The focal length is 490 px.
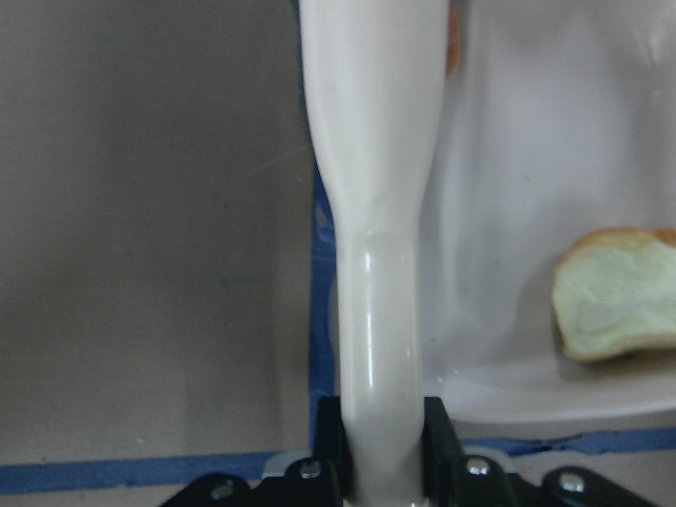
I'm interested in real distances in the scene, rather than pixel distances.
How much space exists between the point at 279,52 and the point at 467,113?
0.249 ft

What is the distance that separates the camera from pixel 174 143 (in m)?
0.175

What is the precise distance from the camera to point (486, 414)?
0.638 ft

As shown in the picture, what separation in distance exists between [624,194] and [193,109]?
175 millimetres

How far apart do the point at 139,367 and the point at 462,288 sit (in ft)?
0.405

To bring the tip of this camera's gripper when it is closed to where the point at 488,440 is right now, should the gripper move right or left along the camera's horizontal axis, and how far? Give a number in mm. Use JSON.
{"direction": "right", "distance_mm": 46}

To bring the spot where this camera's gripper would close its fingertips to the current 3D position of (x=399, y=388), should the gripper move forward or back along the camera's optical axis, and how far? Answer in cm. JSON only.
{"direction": "back", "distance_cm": 2.8}

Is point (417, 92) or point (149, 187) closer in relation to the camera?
point (417, 92)

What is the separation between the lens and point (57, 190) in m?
0.168

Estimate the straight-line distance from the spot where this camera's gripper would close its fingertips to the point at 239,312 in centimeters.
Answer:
6.4

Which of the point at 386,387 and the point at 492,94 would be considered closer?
the point at 386,387

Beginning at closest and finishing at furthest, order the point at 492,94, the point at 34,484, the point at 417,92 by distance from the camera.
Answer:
the point at 417,92 < the point at 34,484 < the point at 492,94

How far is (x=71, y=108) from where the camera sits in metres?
0.169

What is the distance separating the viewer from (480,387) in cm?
19.4

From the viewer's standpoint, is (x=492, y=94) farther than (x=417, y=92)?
Yes

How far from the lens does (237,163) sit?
7.03 inches

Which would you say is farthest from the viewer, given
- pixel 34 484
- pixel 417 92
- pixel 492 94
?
pixel 492 94

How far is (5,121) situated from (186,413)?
4.64 inches

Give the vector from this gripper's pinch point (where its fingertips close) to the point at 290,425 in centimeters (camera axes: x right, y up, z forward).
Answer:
(-3.1, -0.6, 2.2)

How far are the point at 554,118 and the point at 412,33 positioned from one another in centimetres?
9.5

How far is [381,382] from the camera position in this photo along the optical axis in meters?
0.131

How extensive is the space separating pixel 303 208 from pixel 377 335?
0.224ft

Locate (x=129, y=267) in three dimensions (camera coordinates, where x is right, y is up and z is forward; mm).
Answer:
(-74, -4, 172)

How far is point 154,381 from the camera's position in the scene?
174 mm

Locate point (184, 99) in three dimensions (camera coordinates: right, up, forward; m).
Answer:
(-0.056, 0.056, 0.175)

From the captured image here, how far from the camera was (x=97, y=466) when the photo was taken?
0.170 m

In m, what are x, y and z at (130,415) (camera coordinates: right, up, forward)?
(-0.074, -0.056, 0.172)
